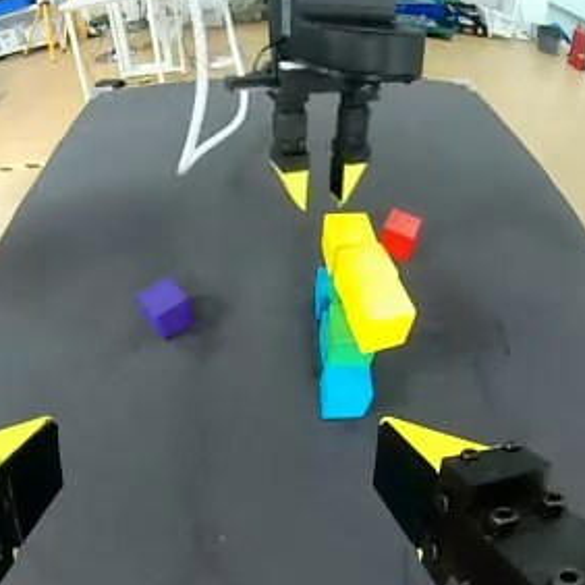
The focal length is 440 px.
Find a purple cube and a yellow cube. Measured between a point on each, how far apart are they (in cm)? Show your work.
Purple cube: at (166, 305), depth: about 33.0 cm
Yellow cube: at (378, 308), depth: about 23.7 cm
Difference across the image: about 13.2 cm
Depth difference = 33.0 - 23.7 = 9.3 cm
Total distance = sqrt(difference across the image^2 + depth difference^2) = sqrt(13.2^2 + 9.3^2) = 16.1 cm
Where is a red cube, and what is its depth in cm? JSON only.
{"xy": [401, 225], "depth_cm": 37.7}
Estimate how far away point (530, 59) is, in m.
2.940
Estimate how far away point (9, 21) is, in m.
3.494
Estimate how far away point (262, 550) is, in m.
0.226
